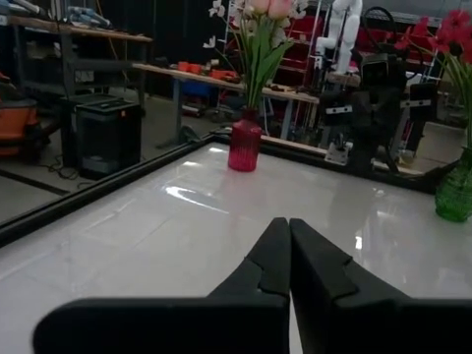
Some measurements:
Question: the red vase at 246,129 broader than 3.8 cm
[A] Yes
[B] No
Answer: A

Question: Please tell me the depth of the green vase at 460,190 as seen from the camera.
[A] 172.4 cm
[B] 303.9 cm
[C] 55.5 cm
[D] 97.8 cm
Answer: C

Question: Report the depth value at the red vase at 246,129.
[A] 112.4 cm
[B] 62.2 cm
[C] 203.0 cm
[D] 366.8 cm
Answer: B

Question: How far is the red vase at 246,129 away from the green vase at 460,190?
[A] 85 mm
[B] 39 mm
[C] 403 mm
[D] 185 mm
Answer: C

